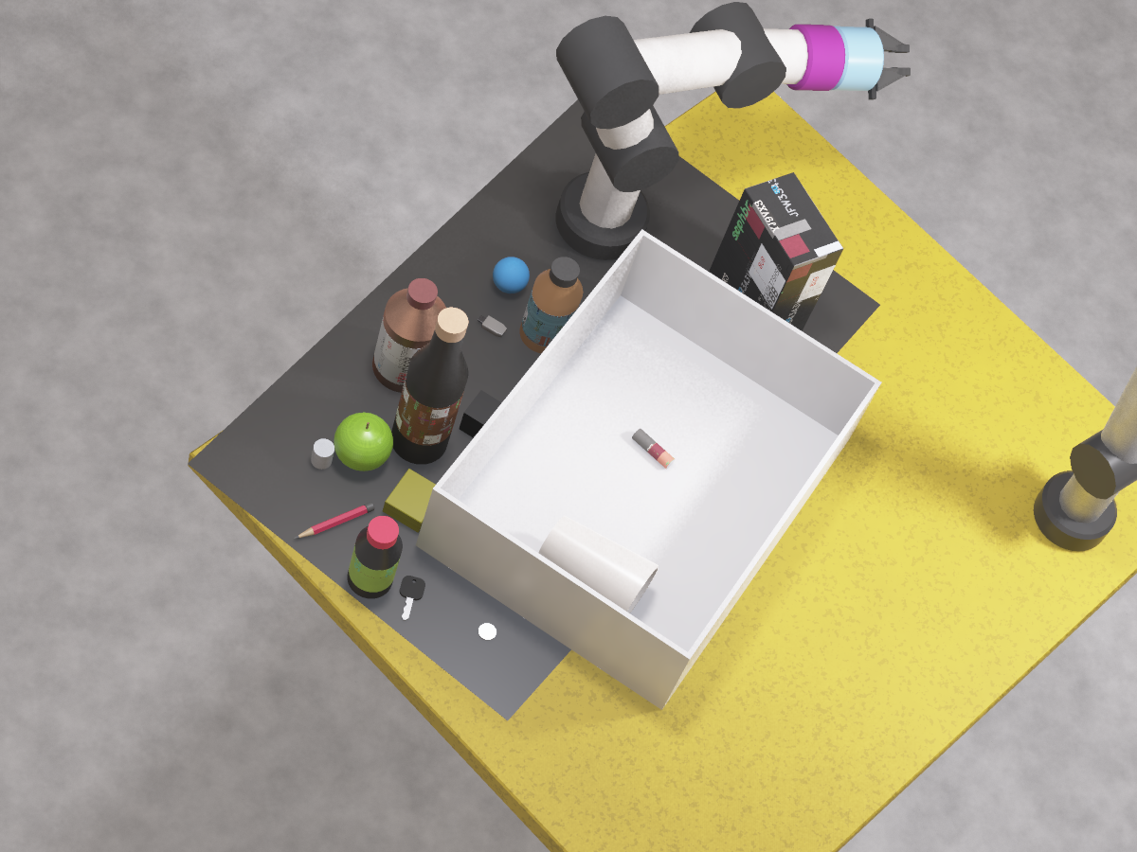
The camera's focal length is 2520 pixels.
Camera distance of pixel (570,69) in feet?
8.3 ft
Say the depth of the battery at (653,448). (in feet)
8.7 ft
6.2 ft — is the bottle at (551,304) closer than that to the camera? Return a boolean.
false
Need depth of the coin at (487,631) from the camera. (in feet)
8.3 ft
Could you estimate how far pixel (531,425) is from the camera in feet?
8.7 ft
